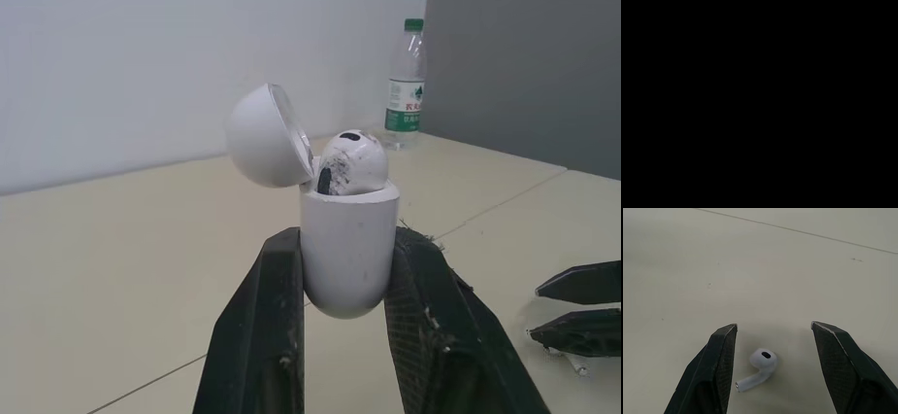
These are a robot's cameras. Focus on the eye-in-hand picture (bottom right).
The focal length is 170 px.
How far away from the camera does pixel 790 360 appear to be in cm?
11.1

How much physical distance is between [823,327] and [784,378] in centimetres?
4.3

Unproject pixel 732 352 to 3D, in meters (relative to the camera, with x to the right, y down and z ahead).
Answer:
(-0.016, 0.023, 0.097)

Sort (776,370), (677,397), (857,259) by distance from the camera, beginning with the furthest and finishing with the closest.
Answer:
(857,259)
(776,370)
(677,397)

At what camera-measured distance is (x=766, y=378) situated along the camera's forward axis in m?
0.107

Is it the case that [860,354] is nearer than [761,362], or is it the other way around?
[860,354]

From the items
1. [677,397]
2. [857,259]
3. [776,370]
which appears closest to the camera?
[677,397]

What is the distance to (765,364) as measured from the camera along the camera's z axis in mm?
111

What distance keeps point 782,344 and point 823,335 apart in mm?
36

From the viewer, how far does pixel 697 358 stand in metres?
0.066

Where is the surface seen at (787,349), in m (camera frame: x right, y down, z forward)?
(0.018, 0.026, 0.115)

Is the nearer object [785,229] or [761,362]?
[761,362]

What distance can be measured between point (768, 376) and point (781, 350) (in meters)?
0.019

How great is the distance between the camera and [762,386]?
10.5 centimetres

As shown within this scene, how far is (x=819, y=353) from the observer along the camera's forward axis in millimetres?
94

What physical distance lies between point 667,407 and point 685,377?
0.010 m

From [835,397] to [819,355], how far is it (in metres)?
0.024

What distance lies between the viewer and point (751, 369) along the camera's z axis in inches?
4.32

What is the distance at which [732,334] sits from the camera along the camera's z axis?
0.100 metres

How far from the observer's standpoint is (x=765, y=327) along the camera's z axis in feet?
0.405

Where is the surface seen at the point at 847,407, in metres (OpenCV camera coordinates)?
(0.033, 0.037, 0.064)
